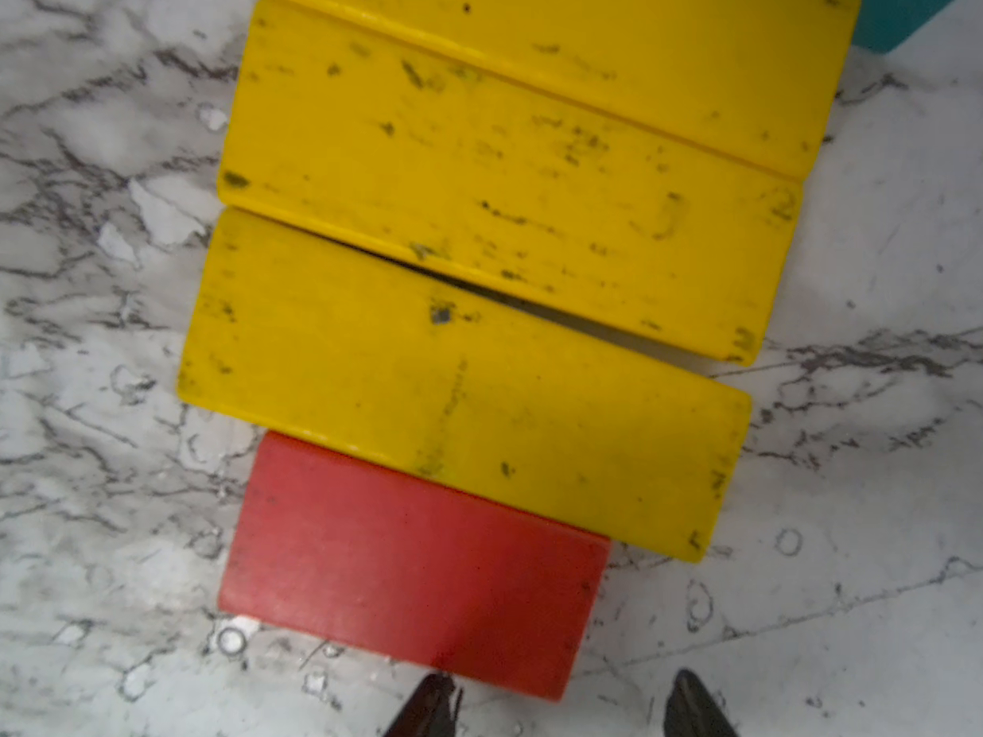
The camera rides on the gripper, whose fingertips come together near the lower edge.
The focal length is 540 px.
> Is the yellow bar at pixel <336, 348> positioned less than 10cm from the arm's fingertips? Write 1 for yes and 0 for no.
1
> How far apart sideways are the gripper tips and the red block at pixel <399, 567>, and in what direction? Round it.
3cm left
